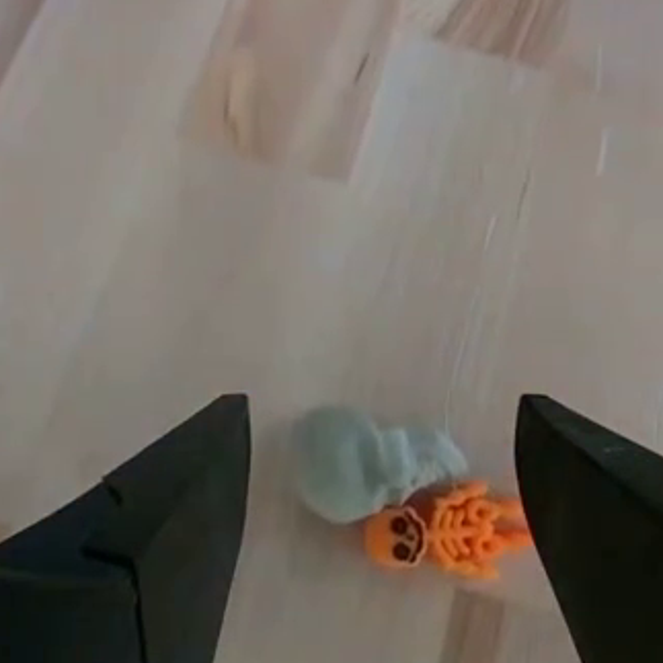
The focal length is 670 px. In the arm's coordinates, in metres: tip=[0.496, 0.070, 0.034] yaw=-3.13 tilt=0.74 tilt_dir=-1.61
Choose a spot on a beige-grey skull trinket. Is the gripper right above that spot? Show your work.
Beige-grey skull trinket: pixel (370, 464)
Going straight down, the gripper lands at: (386, 451)
Error right in the image ≈ -0.003 m
Error up in the image ≈ -0.003 m
Image right, in the arm's axes = (cos(yaw), sin(yaw)) = (cos(-3.13), sin(-3.13)) = (-1.000, -0.012)
Image up, in the arm's axes = (-sin(yaw), cos(yaw)) = (0.012, -1.000)
Move = error right * image right + error up * image up = -0.003 * (-1.000, -0.012) + (-0.003) * (0.012, -1.000) = (0.003, 0.003) m
Goal = tip + move = (0.496, 0.070) + (0.003, 0.003) = (0.499, 0.073) m
Distance to move = sqrt(0.003^2 + 0.003^2) = 0.004 m
Lined up (within 0.02 m)? 0.004 < 0.02, so yes
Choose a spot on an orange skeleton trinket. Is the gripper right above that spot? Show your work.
Orange skeleton trinket: pixel (452, 530)
Going straight down, the gripper lands at: (386, 451)
Error right in the image ≈ 0.013 m
Error up in the image ≈ -0.014 m
Image right, in the arm's axes = (cos(yaw), sin(yaw)) = (cos(-3.13), sin(-3.13)) = (-1.000, -0.012)
Image up, in the arm's axes = (-sin(yaw), cos(yaw)) = (0.012, -1.000)
Move = error right * image right + error up * image up = 0.013 * (-1.000, -0.012) + (-0.014) * (0.012, -1.000) = (-0.013, 0.014) m
Goal = tip + move = (0.496, 0.070) + (-0.013, 0.014) = (0.483, 0.084) m
Distance to move = sqrt((-0.013)^2 + 0.014^2) = 0.019 m
Lined up (within 0.02 m)? 0.019 < 0.02, so yes
